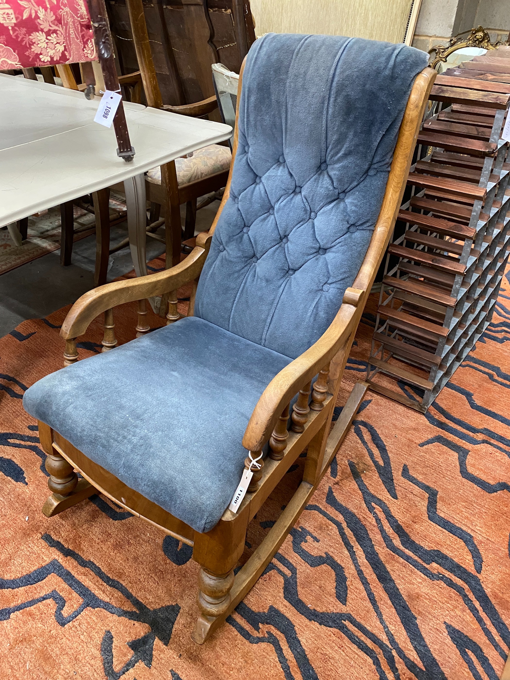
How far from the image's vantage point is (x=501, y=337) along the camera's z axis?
2.06 metres

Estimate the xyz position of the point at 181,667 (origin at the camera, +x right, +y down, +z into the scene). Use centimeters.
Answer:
(-15, 69, 102)

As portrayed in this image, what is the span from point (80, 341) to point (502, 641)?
5.40 feet

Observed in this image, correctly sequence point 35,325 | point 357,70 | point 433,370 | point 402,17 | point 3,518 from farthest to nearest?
point 402,17, point 35,325, point 433,370, point 3,518, point 357,70

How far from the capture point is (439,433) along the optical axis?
162 centimetres

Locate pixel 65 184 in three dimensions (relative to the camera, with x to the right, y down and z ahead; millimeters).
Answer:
(-459, -376, 1183)

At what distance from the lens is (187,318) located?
1.37 m

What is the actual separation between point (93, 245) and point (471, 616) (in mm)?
2270

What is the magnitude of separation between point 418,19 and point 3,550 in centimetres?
333

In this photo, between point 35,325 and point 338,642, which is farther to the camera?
point 35,325

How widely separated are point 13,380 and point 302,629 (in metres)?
1.25

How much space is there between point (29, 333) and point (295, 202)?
1258mm

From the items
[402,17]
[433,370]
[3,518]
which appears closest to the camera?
[3,518]

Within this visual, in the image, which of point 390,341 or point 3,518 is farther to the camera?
point 390,341

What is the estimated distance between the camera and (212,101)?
6.91ft

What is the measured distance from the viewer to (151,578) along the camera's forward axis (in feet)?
3.88

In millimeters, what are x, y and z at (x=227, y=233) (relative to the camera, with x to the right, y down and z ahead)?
(-74, -289, 1332)

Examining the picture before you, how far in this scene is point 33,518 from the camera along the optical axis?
51.2 inches

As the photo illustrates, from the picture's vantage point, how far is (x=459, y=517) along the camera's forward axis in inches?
53.7

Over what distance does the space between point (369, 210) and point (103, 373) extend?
709mm

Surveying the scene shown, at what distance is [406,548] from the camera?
1286mm

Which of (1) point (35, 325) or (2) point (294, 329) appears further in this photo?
(1) point (35, 325)

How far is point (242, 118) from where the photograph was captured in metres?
1.26
